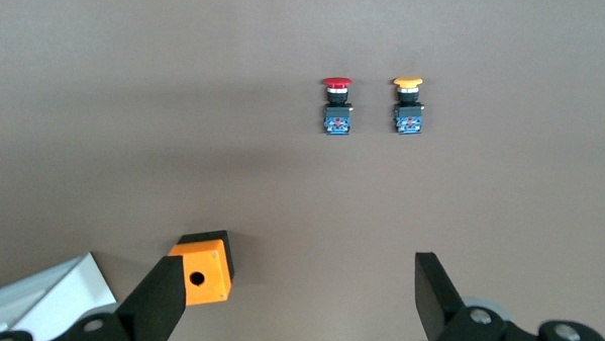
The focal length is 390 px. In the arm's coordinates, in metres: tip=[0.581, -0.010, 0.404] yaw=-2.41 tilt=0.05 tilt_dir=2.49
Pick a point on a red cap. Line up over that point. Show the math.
Red cap: at (335, 83)
Spot straight below the gripper: (312, 114)
Gap right in the image ~ 0.032 m
Gap up in the image ~ 0.046 m
Image right, in the arm's axes = (cos(yaw), sin(yaw)) = (cos(-2.41), sin(-2.41)) = (-0.744, -0.668)
Image up, in the arm's axes = (-sin(yaw), cos(yaw)) = (0.668, -0.744)
Move = gap right * image right + gap up * image up = 0.032 * (-0.744, -0.668) + 0.046 * (0.668, -0.744) = (0.007, -0.056) m
Target = tip + move = (0.581, -0.010) + (0.007, -0.056) = (0.588, -0.066) m
Length of the move = sqrt(0.007**2 + (-0.056)**2) = 0.056 m
Lined up before the move (within 0.02 m)? 0.056 >= 0.02, so no
